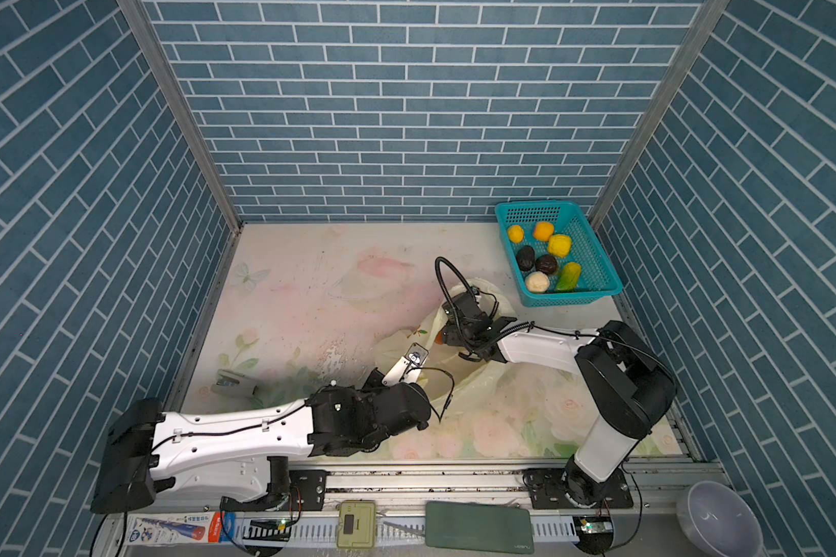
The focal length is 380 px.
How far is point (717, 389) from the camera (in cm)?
79.0
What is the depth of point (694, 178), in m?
0.848
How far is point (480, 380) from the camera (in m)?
0.719
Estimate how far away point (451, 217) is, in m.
1.265
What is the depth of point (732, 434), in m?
0.755
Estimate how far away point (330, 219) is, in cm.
128.4
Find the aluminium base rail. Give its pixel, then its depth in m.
(399, 493), 0.768 m
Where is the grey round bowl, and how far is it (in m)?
(715, 517), 0.717 m
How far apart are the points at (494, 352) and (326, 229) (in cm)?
73.9
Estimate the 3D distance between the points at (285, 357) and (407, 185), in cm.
60.9
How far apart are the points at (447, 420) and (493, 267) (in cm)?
47.2
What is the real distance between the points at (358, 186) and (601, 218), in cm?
80.6
